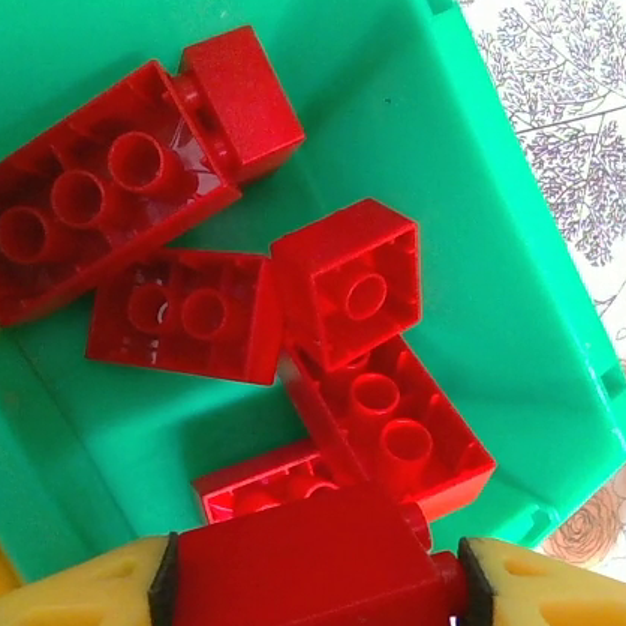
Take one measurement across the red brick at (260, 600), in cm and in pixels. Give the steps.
Actual size ≈ 4.1 cm
Edge pixels: (150, 600), (462, 600)
Apparent size = 462 - 150 = 312 px
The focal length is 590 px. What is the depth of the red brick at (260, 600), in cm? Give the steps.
Distance from the camera = focal length × actual size / apparent size = 590 × 4.1 / 312 = 7.8 cm
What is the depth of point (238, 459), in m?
0.176
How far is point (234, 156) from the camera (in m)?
0.145
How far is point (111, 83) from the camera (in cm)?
13.5
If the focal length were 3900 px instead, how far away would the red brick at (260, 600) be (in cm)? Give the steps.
Distance from the camera = focal length × actual size / apparent size = 3900 × 4.1 / 312 = 51.2 cm
